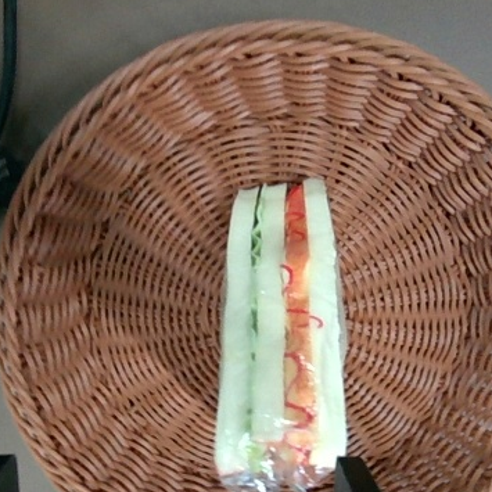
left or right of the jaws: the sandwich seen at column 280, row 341 Right.
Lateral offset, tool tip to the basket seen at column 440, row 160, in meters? Right 0.126 meters.
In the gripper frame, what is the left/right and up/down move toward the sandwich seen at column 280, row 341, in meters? Right 0.037 meters, up 0.020 meters.
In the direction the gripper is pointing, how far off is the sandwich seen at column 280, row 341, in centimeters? About 6.8 centimeters.
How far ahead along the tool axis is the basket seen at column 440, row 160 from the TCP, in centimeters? About 13.0 centimeters.
